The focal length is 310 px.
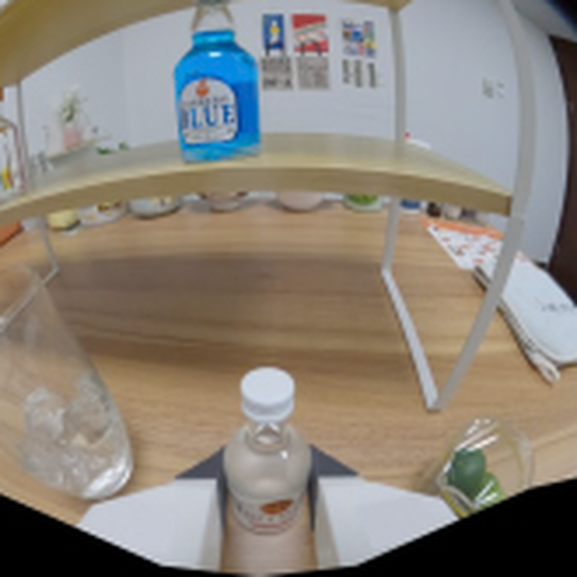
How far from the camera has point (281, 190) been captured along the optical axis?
11.7 centimetres

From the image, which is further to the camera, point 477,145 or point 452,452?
point 477,145

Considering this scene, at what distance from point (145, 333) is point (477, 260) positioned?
18.10 inches

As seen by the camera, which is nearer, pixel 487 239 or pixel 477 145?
pixel 487 239

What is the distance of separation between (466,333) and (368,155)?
21.3 cm

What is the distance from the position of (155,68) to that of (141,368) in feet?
6.777

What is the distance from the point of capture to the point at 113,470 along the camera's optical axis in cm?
12.0

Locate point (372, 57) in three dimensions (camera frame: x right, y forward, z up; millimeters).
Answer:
(554, 1401, 1414)

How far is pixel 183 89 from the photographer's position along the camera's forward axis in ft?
0.353

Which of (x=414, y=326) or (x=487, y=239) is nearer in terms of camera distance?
(x=414, y=326)

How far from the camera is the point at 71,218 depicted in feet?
1.764

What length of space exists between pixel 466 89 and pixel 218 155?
2229 millimetres

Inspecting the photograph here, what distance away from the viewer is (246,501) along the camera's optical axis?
0.092m

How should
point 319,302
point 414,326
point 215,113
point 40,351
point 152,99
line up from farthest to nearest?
point 152,99 → point 319,302 → point 414,326 → point 215,113 → point 40,351

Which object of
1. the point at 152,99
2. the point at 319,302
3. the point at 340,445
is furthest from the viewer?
the point at 152,99

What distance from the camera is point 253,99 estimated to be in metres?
0.119

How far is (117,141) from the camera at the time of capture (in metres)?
1.574

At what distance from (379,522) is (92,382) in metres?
0.128

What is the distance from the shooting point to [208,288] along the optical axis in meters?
0.330

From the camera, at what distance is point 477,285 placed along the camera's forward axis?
1.134 ft

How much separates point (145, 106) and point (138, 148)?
1.882 m

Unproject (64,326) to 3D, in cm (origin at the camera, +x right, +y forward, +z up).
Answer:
(-9.4, 10.3, -1.5)

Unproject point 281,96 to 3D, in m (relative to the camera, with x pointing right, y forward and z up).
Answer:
(-0.014, 1.587, 1.169)
